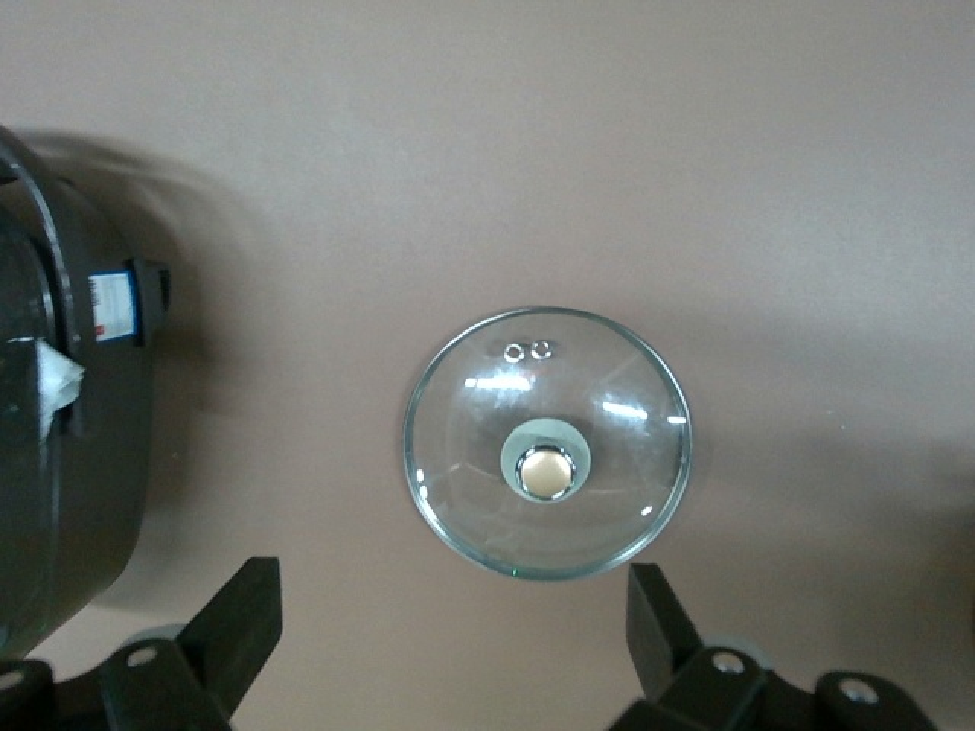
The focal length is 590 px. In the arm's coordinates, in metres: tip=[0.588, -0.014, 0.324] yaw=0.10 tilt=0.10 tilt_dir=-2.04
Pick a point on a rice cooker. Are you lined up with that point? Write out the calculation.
Rice cooker: at (60, 457)
Where the gripper would land: (500, 379)
Offset right in the image ≈ -0.267 m
Offset up in the image ≈ -0.018 m
Image right, in the arm's axes = (cos(yaw), sin(yaw)) = (cos(0.10), sin(0.10)) = (0.995, 0.100)
Image up, in the arm's axes = (-sin(yaw), cos(yaw)) = (-0.100, 0.995)
Move = offset right * image right + offset up * image up = -0.267 * (0.995, 0.100) + (-0.018) * (-0.100, 0.995) = (-0.264, -0.045) m
Goal = tip + move = (0.588, -0.014) + (-0.264, -0.045) = (0.324, -0.059) m
Length of the move = sqrt((-0.264)^2 + (-0.045)^2) = 0.268 m
Lined up (within 0.02 m)? 0.268 >= 0.02, so no
